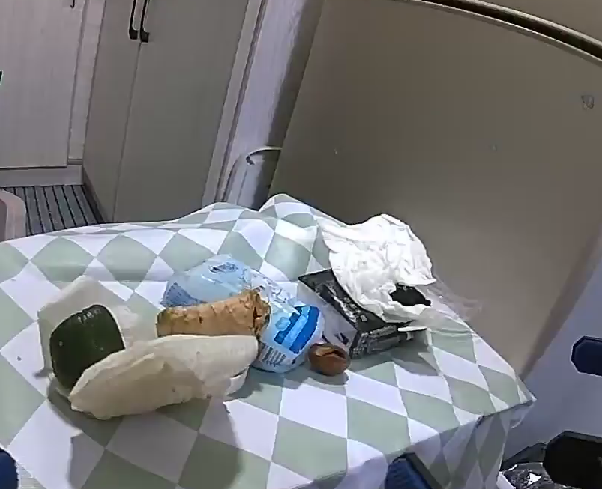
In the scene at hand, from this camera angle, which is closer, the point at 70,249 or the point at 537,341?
the point at 70,249

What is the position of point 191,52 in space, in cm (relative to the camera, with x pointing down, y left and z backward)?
(-30.8, 15.5, -66.9)

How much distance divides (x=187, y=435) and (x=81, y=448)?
0.040m

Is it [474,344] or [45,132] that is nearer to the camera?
[474,344]

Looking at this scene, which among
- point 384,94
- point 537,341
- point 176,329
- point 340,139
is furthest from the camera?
point 340,139

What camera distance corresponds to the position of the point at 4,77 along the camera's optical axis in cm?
105.8

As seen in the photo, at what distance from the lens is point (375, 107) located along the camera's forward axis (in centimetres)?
46.7

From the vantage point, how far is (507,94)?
0.341 metres

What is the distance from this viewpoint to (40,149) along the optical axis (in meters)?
1.229

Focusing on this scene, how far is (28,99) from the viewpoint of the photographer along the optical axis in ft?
3.723

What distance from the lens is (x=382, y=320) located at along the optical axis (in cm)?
24.8

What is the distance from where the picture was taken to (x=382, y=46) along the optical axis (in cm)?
45.0

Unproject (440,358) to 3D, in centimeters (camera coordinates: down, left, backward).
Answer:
(6.4, -8.5, -26.2)

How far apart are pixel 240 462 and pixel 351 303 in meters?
0.119

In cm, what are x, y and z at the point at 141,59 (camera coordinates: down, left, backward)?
(-39.5, 30.5, -86.2)

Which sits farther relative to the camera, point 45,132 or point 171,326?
point 45,132

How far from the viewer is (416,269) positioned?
0.899ft

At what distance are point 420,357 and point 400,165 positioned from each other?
0.237 meters

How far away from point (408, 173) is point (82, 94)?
1.149 m

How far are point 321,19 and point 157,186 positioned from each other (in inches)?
17.01

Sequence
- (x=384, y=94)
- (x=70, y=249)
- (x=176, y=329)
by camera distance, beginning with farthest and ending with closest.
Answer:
(x=384, y=94), (x=70, y=249), (x=176, y=329)

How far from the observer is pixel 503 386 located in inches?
9.71

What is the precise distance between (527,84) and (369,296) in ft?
0.751
